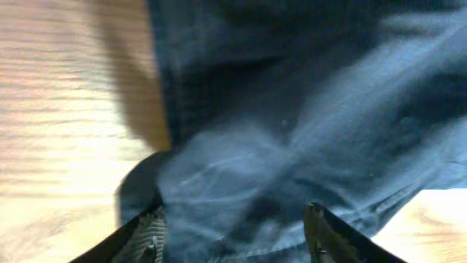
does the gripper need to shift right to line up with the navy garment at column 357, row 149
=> yes
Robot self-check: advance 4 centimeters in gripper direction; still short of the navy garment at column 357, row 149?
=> yes
